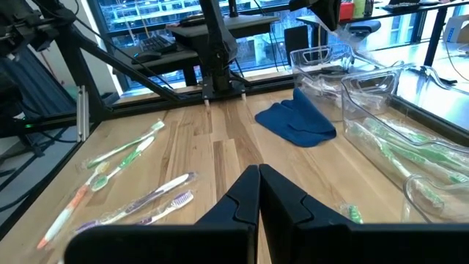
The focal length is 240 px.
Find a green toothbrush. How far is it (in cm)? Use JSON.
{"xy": [101, 182], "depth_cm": 41.9}
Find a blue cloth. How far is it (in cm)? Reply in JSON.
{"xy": [292, 118], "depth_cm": 53.7}
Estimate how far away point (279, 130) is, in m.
0.500
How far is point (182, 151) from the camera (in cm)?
48.1
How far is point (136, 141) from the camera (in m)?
0.529
